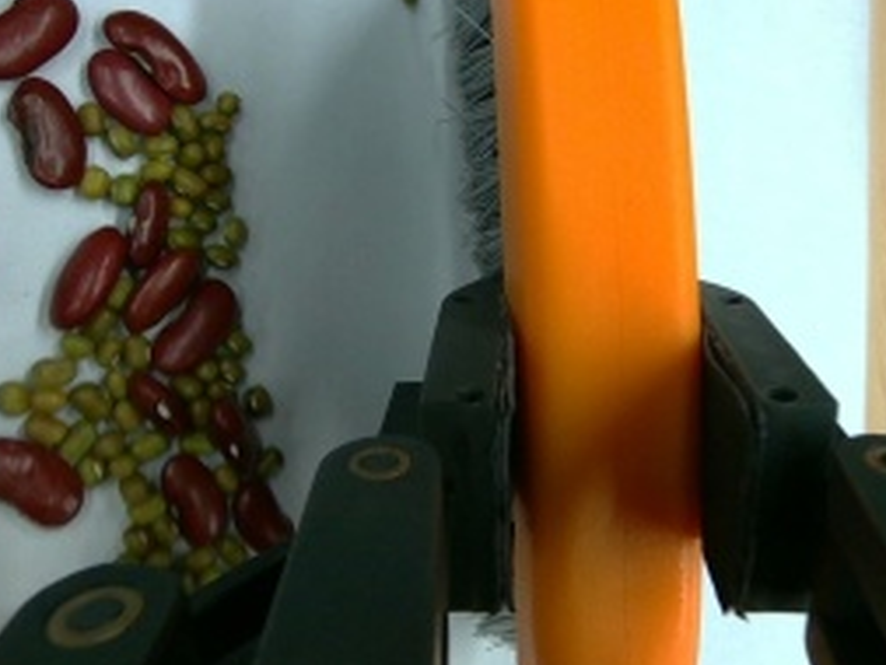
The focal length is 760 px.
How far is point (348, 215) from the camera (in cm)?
14.4
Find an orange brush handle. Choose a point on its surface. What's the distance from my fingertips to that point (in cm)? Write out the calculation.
Where the fingertips would meet: at (584, 338), depth ~ 11.2 cm
Orange brush handle: at (590, 75), depth ~ 8.2 cm
Ahead = object depth - fingertip depth = 8.2 - 11.2 = -3.0 cm
Right of the fingertips ~ -0.2 cm
Down from the fingertips ~ -3.0 cm
Distance = sqrt(ahead**2 + right**2 + down**2) = sqrt((-3.0)**2 + (-0.2)**2 + (-3.0)**2) = 4.2 cm
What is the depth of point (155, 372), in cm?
11.7
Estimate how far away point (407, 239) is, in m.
0.15
